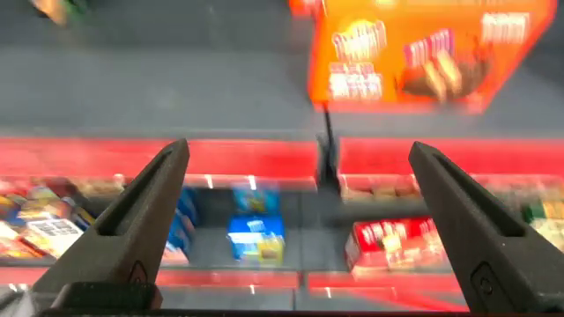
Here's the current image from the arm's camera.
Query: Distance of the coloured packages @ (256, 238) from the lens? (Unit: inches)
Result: approx. 17.9 inches
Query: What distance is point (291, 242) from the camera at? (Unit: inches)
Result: approx. 21.9 inches
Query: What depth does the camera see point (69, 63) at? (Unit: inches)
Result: approx. 11.9 inches
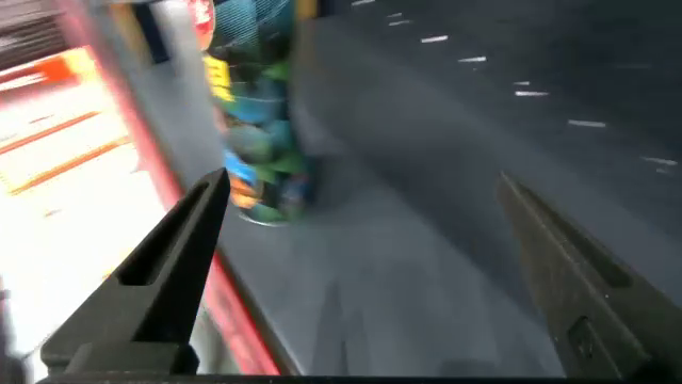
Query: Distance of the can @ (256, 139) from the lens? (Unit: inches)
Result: approx. 8.6 inches
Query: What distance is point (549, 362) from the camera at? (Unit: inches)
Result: approx. 7.8 inches
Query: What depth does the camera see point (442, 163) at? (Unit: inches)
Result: approx. 11.8 inches
